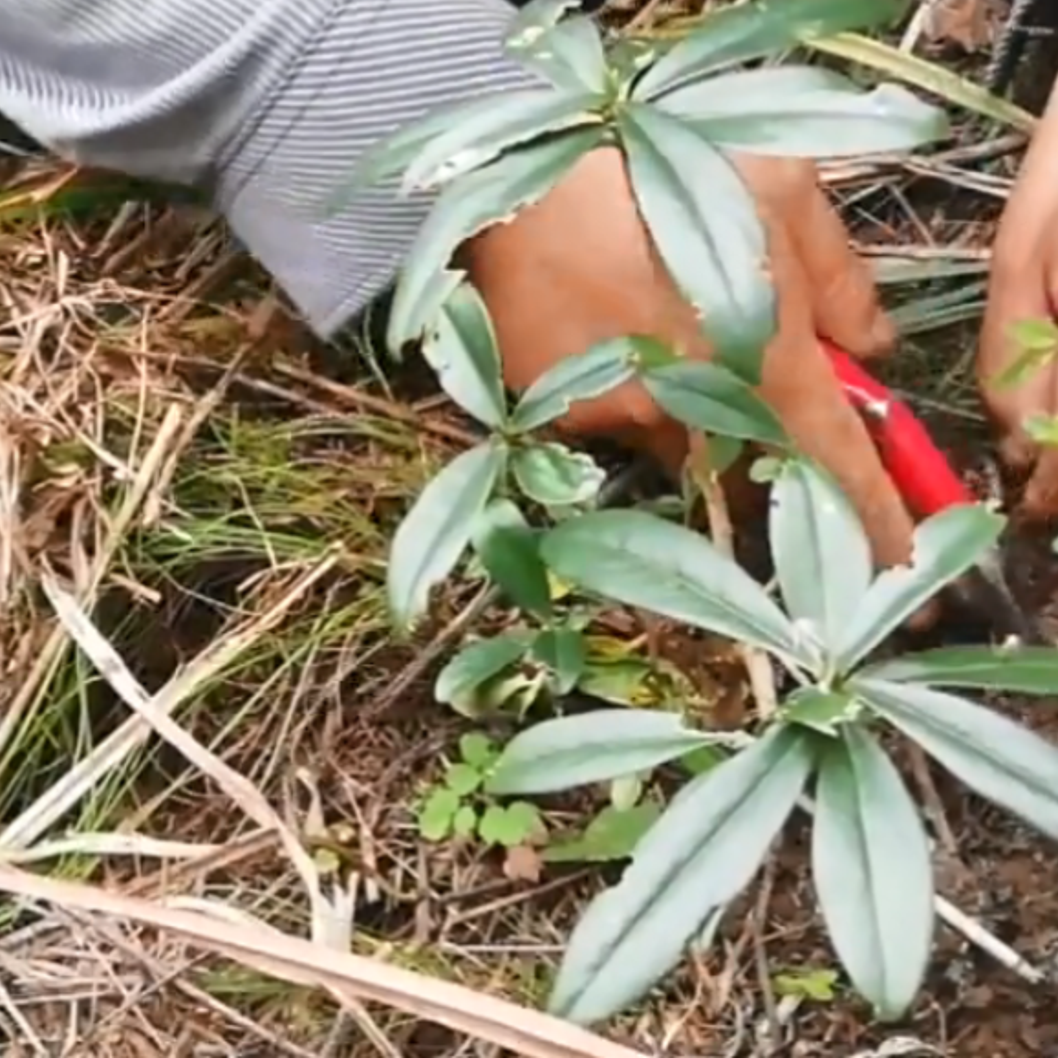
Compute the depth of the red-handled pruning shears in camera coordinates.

around 0.888m

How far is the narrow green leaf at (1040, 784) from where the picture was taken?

around 0.751m

